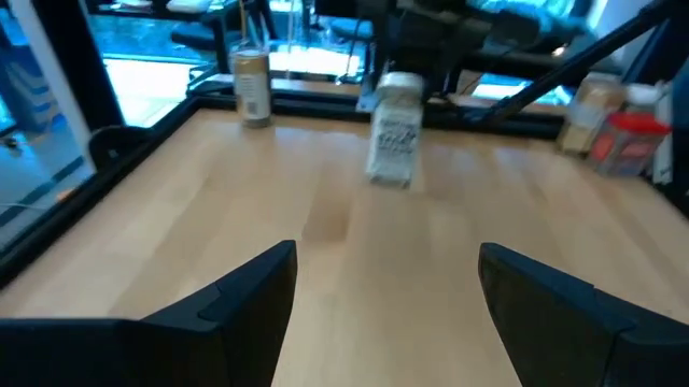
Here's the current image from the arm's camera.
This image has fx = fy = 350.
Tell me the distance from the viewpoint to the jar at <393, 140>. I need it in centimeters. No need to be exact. 31 cm
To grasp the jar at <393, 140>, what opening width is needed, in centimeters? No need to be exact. 4 cm
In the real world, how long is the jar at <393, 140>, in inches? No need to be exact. 4 in
